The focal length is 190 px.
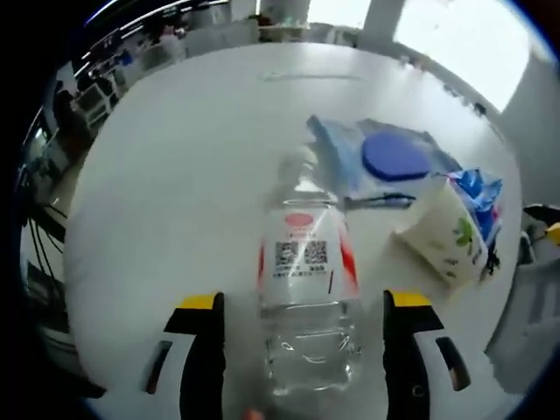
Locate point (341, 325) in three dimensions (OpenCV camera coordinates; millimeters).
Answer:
(21, 53, 77)

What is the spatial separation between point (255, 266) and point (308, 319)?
6.9 cm

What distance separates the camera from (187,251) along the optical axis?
0.439 ft

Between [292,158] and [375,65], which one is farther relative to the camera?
[375,65]

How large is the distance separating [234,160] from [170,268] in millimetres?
126

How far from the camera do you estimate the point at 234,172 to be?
176 mm

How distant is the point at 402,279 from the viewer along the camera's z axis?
137 millimetres

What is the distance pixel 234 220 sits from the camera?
0.497 feet

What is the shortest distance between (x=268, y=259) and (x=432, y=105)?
0.644 meters

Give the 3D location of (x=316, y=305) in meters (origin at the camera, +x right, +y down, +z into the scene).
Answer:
(0.009, 0.042, 0.078)

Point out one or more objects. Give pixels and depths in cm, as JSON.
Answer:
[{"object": "tipped white cup", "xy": [442, 232], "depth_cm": 10.4}, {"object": "blue-lidded pouch", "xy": [394, 157], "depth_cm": 19.3}]

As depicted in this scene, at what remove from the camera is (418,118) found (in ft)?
0.987

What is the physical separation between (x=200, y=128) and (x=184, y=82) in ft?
0.931

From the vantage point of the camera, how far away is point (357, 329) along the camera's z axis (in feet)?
0.381

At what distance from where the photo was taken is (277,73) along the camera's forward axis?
332 millimetres

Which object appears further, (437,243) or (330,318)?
(437,243)

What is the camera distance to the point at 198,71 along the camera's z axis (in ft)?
1.179

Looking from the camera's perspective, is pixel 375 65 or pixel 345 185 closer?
pixel 345 185
